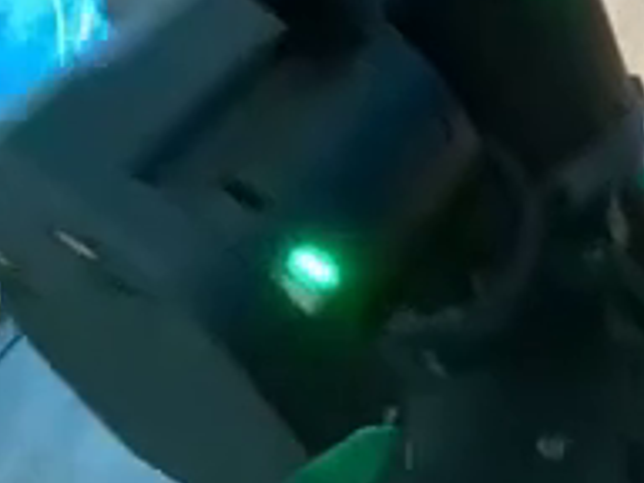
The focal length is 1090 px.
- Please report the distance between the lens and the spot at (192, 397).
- Somewhere near 162mm.
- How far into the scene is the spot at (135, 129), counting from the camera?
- Estimated at 152mm.
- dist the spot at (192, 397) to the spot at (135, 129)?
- approx 39mm
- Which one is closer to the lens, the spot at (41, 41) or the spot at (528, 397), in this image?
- Pretty sure it's the spot at (528, 397).
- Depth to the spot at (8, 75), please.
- The camera is 3893mm from the spot at (8, 75).
